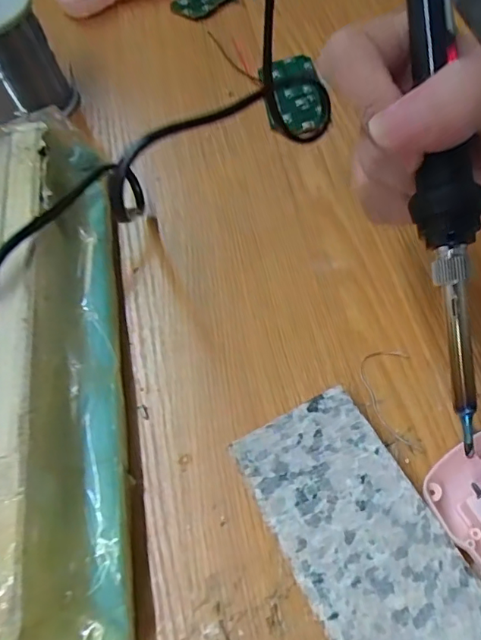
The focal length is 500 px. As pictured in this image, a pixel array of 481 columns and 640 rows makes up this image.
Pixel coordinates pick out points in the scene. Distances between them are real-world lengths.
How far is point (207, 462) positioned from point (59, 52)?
32.1 cm

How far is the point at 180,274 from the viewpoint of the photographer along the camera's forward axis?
0.280 meters

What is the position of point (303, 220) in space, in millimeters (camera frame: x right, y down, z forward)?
(38, -56, 291)

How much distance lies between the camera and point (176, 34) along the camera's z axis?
1.326 ft

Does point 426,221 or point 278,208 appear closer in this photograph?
point 426,221

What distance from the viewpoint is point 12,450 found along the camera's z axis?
0.612 feet

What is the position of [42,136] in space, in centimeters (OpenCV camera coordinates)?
(-10.1, -9.4, 29.0)

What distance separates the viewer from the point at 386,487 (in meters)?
0.183

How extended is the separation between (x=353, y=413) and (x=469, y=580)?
75 mm

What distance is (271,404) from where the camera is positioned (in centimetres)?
22.9

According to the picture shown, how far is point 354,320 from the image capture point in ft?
0.809

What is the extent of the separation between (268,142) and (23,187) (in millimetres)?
142

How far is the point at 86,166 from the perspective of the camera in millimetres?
305

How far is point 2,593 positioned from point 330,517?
110mm

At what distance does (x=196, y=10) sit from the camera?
41.6 cm

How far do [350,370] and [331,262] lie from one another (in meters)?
0.067

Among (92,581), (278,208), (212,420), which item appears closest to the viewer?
(92,581)

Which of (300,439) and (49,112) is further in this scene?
(49,112)

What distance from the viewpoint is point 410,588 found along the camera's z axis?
0.533ft

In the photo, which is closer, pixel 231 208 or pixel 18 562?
pixel 18 562

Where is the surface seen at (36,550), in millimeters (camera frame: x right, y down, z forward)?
(-67, 78, 170)

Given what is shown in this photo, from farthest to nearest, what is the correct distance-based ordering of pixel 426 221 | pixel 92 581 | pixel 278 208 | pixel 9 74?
pixel 9 74, pixel 278 208, pixel 92 581, pixel 426 221

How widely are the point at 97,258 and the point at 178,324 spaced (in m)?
0.055
